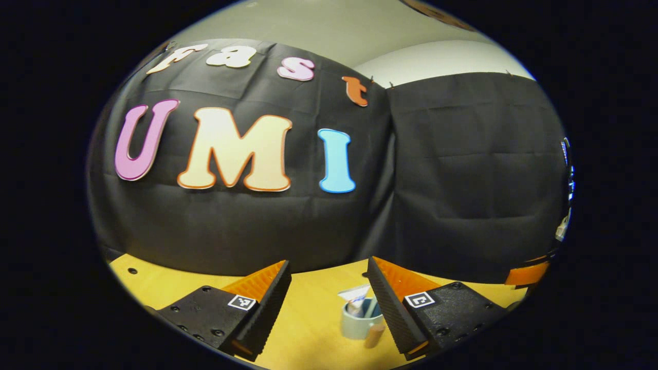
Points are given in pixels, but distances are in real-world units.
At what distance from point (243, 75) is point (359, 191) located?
76.9cm

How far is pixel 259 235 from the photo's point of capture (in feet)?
1.494

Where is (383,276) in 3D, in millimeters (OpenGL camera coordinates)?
(41, -76, -106)

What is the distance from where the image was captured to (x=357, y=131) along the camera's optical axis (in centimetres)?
75.8

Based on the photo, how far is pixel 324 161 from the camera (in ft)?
2.067

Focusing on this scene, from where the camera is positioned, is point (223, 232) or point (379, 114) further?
point (379, 114)

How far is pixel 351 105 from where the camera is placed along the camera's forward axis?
2.514 feet

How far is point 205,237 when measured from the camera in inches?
14.29

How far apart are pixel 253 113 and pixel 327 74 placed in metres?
0.533

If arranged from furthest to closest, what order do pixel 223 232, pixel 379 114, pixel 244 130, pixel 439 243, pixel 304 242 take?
pixel 379 114, pixel 439 243, pixel 304 242, pixel 244 130, pixel 223 232

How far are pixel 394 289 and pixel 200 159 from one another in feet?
1.756

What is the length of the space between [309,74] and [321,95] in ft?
0.553

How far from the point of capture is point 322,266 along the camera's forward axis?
22.42 inches

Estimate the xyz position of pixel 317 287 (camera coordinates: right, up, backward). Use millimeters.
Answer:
(-34, -328, -409)

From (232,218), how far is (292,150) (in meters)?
0.323

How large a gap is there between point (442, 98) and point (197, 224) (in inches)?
51.07

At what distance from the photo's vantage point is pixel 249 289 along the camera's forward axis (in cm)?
8.3

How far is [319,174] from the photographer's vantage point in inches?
23.91

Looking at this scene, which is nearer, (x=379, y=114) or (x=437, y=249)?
(x=437, y=249)

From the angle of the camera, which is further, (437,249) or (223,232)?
(437,249)

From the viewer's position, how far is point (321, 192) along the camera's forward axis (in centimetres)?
60.0

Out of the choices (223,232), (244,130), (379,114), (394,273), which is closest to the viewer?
(394,273)

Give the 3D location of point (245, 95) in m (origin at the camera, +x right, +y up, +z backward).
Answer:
(-0.310, 0.392, -0.456)
